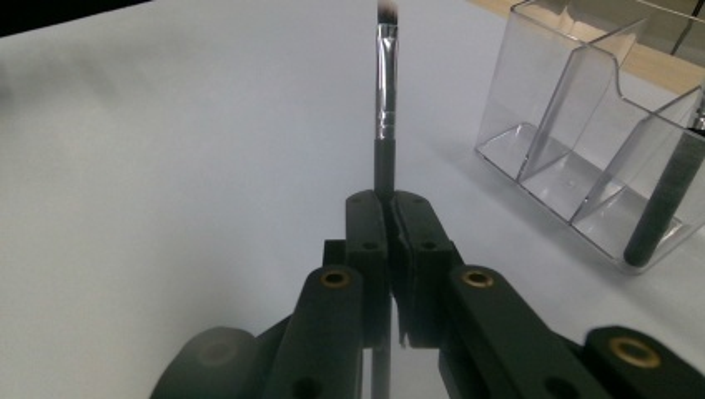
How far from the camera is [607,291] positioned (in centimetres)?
19.0

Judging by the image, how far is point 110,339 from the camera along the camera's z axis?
190mm

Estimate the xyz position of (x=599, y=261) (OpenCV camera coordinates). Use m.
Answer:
(0.139, 0.036, 0.202)

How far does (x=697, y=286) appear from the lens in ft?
0.620

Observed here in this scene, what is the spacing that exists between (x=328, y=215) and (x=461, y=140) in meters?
0.119

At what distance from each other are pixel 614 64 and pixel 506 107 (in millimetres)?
68

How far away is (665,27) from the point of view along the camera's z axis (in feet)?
0.602

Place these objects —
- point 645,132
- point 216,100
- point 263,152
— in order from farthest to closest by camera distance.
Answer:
point 216,100 > point 263,152 > point 645,132

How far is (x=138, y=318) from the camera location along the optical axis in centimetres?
19.6

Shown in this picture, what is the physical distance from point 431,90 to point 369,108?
59mm

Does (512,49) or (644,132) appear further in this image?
(512,49)

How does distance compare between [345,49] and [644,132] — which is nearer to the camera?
[644,132]

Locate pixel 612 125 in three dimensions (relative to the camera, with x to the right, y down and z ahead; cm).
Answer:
(12.2, -3.4, 16.8)

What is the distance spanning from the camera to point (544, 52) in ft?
0.595

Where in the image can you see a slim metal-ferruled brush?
(384,107)

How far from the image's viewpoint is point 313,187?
0.823 feet

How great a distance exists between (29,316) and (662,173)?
0.329m

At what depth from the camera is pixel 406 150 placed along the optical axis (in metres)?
0.269
